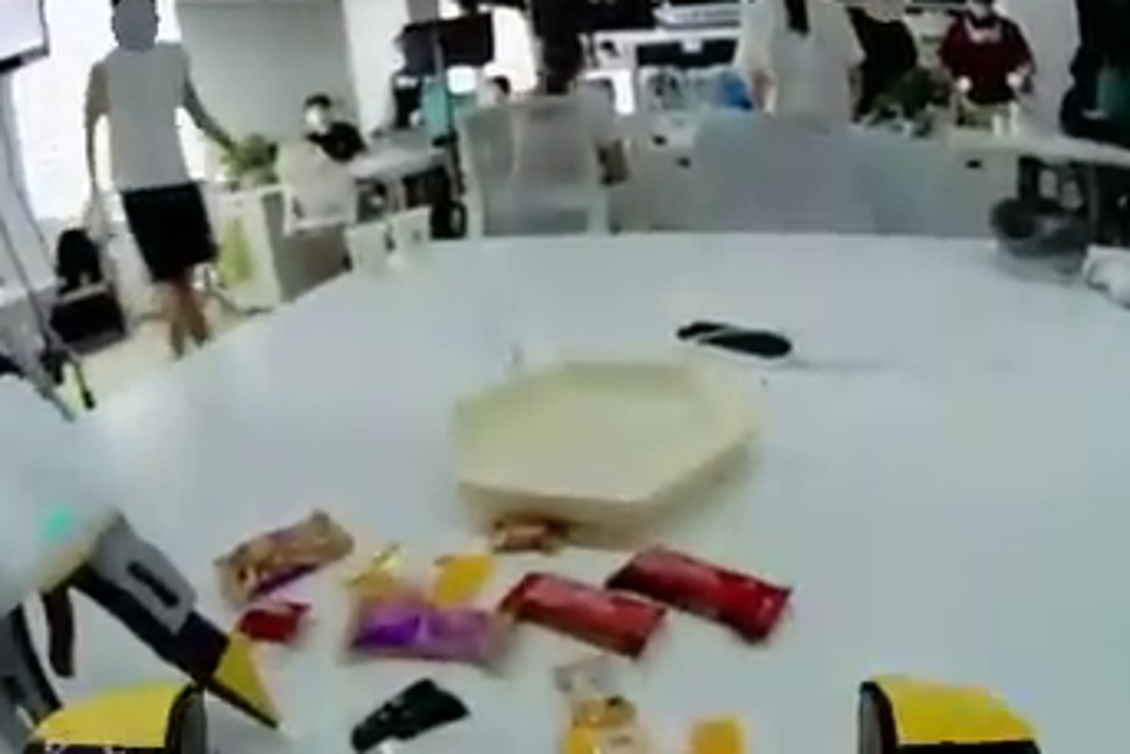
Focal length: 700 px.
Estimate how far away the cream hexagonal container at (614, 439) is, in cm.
48.3
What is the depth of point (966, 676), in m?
0.253
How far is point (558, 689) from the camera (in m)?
0.298
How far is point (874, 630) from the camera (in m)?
0.296
